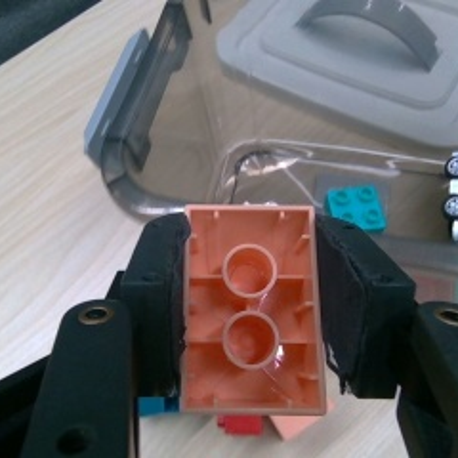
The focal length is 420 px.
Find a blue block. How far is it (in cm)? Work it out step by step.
Position in the image: (352, 205)
Edge pixels: (325, 208), (382, 208)
Size in pixels = 382 − 325 = 57 px
Physical size ≈ 3.6 cm
Depth = focal length × physical size ÷ size in pixels = 420 × 3.6 ÷ 57 = 26.5 cm
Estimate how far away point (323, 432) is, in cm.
23.7
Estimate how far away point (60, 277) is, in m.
0.30
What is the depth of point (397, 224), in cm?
28.7
